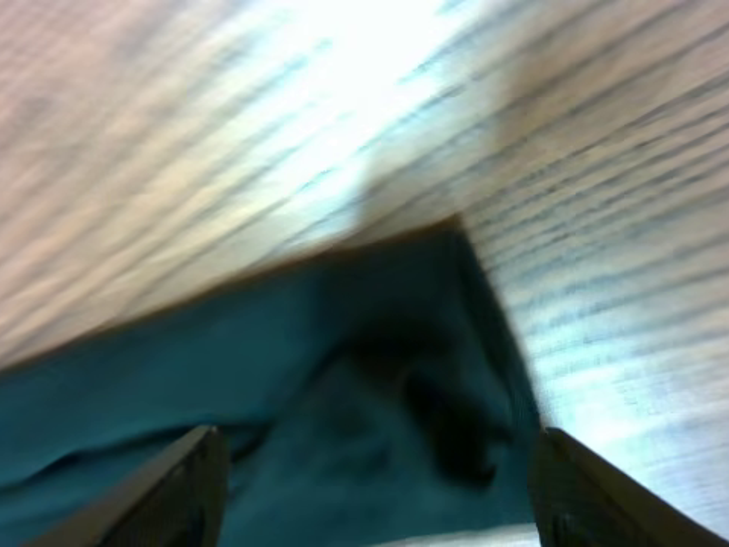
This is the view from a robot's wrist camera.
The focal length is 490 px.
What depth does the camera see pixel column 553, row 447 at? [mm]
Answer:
84 millimeters.
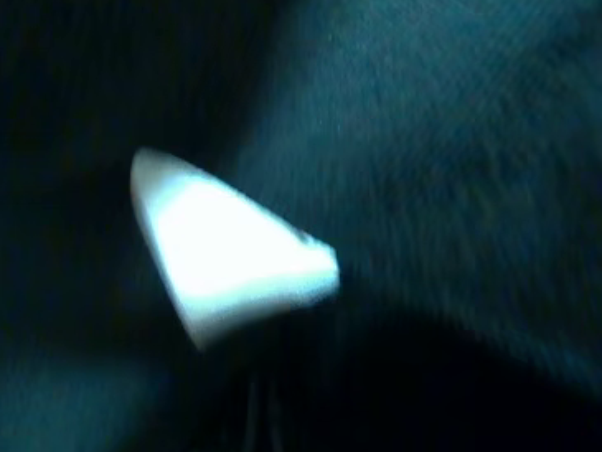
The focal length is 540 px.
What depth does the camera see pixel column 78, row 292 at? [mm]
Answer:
99 millimeters.
